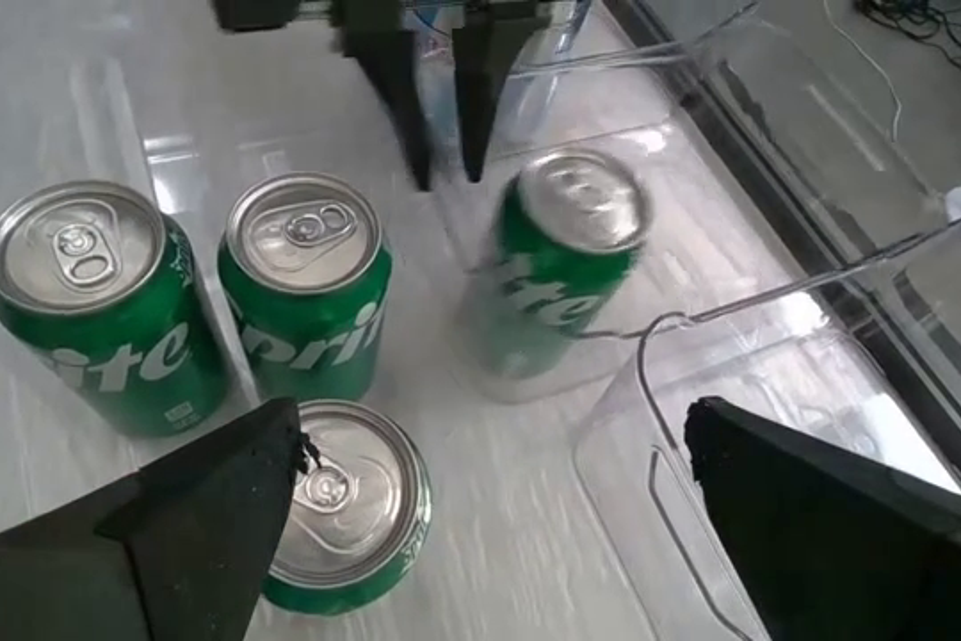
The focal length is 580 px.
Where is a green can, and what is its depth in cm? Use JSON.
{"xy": [91, 276], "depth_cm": 19.1}
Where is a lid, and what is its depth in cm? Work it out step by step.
Position in the image: (301, 234)
Edge pixels: (226, 233), (379, 233)
Apparent size = 379 - 226 = 153 px
True size ≈ 5.7 cm
Depth = focal length * true size / apparent size = 580 * 5.7 / 153 = 21.6 cm
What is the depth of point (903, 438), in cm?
36.0
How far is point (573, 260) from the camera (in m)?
0.233
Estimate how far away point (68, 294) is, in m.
0.187
